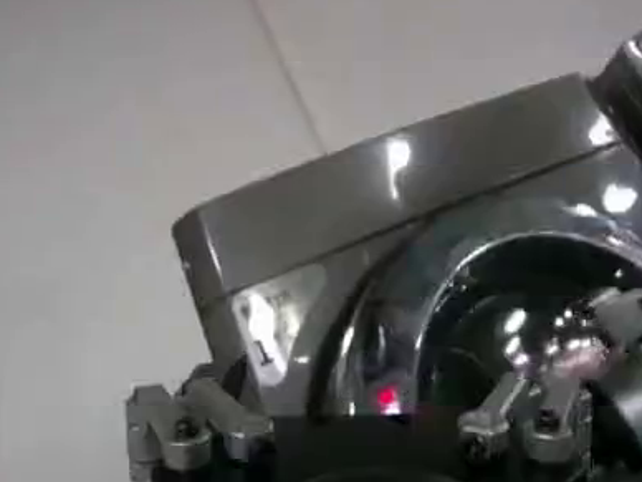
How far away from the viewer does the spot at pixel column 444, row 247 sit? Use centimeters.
That's 68.7 centimeters.
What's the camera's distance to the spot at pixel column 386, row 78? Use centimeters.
Roughly 175.6 centimeters from the viewpoint.
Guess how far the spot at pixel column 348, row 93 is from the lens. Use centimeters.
It's about 173.0 centimeters away.
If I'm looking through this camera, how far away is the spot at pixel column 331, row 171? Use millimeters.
747 millimeters from the camera.
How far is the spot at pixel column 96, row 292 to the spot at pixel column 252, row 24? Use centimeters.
That's roughly 102.3 centimeters.
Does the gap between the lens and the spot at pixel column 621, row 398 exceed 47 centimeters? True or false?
False
